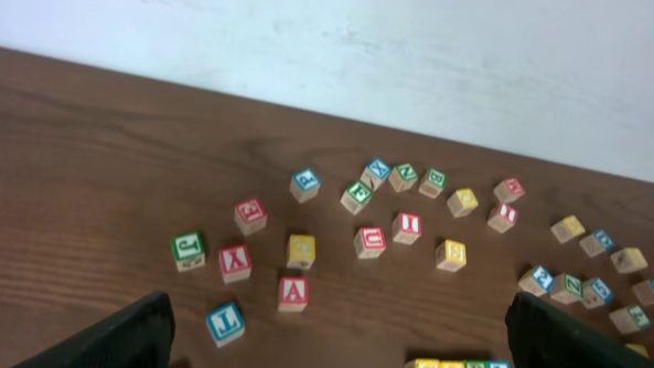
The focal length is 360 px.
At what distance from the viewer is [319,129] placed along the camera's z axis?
1.922 ft

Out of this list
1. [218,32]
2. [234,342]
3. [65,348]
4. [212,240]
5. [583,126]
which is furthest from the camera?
[583,126]

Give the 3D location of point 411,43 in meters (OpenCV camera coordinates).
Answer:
(0.120, -0.198, 0.503)

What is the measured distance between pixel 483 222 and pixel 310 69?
361 mm

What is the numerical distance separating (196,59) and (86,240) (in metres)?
0.29

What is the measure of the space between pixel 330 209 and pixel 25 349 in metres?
0.35

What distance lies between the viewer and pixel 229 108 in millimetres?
566

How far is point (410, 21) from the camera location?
1.567 feet

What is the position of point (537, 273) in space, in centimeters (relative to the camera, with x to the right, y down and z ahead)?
(29.7, 12.6, 49.2)

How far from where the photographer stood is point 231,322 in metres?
0.37

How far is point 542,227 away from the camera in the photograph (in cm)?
58.6

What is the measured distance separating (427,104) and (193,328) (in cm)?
47.0

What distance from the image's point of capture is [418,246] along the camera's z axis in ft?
1.66

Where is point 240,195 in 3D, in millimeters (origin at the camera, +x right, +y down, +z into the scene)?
(-115, 15, 485)

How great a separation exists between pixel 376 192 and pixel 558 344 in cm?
47.3

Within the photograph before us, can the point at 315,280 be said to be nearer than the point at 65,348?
No

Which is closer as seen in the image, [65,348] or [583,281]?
[65,348]

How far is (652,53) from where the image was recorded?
0.50 meters

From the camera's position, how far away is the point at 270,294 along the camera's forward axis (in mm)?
421

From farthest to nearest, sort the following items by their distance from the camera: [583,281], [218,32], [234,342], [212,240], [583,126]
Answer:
[583,126] > [583,281] > [218,32] > [212,240] > [234,342]

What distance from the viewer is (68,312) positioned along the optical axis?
364mm

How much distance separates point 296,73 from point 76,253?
36.9 centimetres

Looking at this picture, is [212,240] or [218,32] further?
[218,32]
